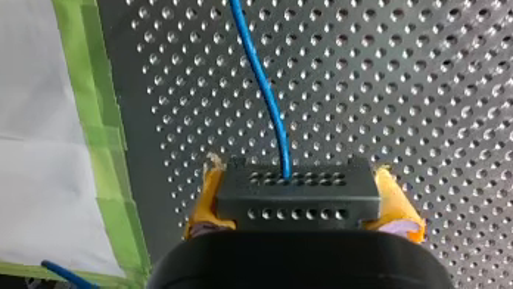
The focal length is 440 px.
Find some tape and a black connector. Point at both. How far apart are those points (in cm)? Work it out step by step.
Tape: pixel (87, 83), depth ~ 40.5 cm
Black connector: pixel (301, 213), depth ~ 11.0 cm
Gap across the image ~ 19.6 cm
Depth gap = 40.5 - 11.0 = 29.5 cm
Straight-line distance = sqrt(gap across the image**2 + depth gap**2) = sqrt(19.6**2 + 29.5**2) = 35.4 cm
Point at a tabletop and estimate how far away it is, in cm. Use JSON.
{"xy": [454, 83], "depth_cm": 34.8}
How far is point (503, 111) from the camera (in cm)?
35.3
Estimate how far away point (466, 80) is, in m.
0.345
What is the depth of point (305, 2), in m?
0.338
